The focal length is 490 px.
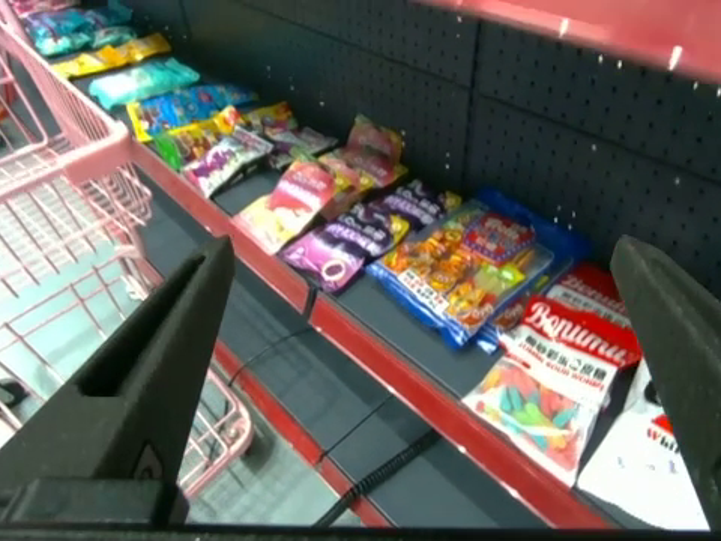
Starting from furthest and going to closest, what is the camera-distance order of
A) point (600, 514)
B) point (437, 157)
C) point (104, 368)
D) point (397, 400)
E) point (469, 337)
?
point (397, 400)
point (437, 157)
point (469, 337)
point (600, 514)
point (104, 368)

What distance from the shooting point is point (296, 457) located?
101.4cm

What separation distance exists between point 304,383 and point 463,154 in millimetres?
559

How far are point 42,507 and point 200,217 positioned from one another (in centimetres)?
79.1

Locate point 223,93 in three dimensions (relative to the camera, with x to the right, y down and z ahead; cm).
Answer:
(-27.9, -36.2, 103.7)

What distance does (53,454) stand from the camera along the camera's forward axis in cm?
7.2

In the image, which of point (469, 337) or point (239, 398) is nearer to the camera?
point (469, 337)

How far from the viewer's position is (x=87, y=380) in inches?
3.34

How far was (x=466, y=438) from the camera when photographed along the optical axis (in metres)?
0.504

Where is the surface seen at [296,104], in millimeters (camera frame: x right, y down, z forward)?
(-124, -331, 1001)

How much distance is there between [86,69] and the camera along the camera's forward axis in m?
1.179

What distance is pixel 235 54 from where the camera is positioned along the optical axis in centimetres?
108.0

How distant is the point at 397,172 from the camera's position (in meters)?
0.798

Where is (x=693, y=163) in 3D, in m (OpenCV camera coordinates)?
(0.344, -0.111, 0.496)

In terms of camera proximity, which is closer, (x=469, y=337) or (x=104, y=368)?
(x=104, y=368)

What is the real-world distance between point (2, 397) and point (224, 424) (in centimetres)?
47.0

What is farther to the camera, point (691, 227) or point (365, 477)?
point (365, 477)

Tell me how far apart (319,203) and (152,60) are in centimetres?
80.4

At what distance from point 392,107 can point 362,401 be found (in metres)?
0.548

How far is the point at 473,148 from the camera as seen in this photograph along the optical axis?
705mm

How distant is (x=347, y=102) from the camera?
87.4 centimetres

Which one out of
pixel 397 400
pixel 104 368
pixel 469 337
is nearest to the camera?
pixel 104 368

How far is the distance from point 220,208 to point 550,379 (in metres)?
0.543
